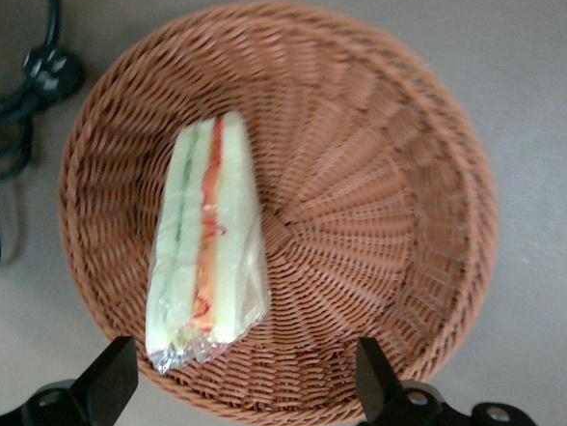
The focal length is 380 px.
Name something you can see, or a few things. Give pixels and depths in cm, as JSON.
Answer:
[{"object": "basket", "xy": [381, 219], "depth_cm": 27.2}, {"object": "sandwich", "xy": [208, 241], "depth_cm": 21.4}]

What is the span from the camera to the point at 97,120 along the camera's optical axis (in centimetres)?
24.5

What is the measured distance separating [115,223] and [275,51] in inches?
7.02

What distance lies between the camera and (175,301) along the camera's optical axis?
19.8 cm

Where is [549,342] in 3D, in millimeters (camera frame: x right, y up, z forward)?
(208, -101, 292)

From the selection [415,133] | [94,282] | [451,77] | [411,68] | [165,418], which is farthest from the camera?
[165,418]

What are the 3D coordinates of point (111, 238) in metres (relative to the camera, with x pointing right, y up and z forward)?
(-0.137, -0.020, 0.293)

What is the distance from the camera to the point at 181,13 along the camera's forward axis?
272 millimetres

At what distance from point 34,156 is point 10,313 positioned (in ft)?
0.55

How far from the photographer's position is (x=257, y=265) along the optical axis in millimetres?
235

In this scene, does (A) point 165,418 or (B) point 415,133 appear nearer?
(B) point 415,133

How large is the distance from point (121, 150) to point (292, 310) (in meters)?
0.18

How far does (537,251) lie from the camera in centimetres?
27.6

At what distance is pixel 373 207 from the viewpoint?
0.883 feet

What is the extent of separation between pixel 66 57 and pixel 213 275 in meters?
0.21

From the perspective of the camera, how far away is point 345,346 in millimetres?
298

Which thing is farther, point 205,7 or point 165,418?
point 165,418

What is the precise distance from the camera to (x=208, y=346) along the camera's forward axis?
19.6 centimetres
